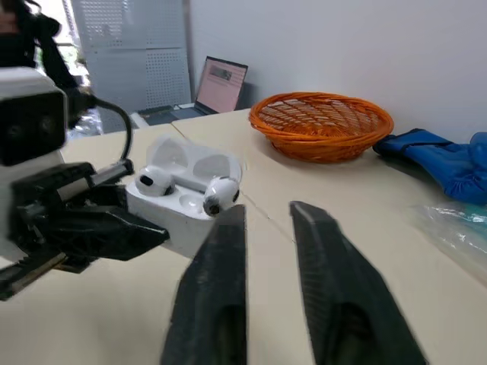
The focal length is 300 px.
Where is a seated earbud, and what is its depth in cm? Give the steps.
Location: (154, 182)
Edges: (135, 181), (173, 181)
Size in pixels = 173 - 135 = 38 px
Actual size ~ 2.0 cm
Distance from the camera = focal length * actual size / size in pixels = 300 * 2.0 / 38 = 15.8 cm
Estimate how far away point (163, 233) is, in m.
0.155
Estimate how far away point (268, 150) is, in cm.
63.1
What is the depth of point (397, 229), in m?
0.426
